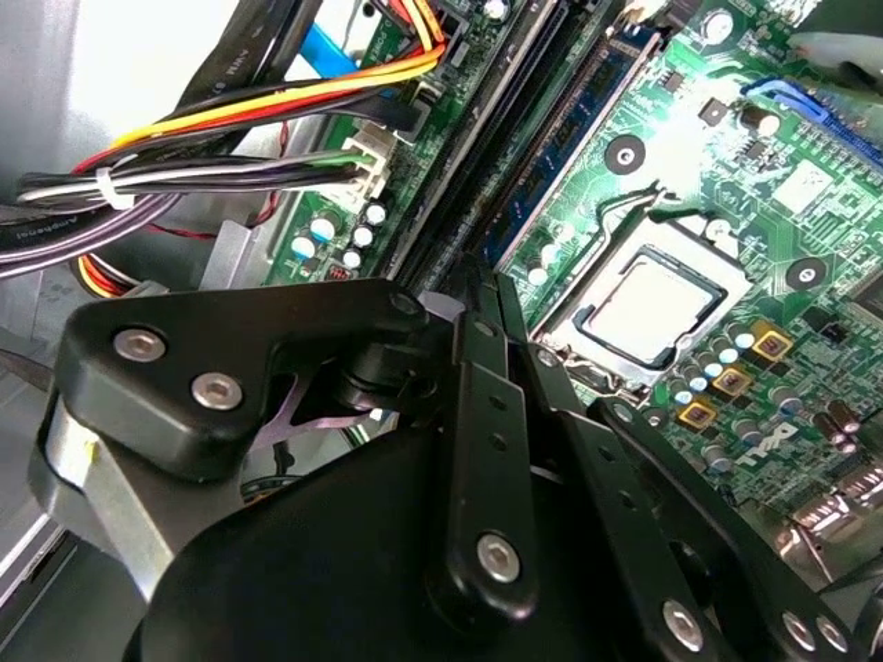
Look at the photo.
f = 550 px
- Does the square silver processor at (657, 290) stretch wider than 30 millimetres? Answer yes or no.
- yes
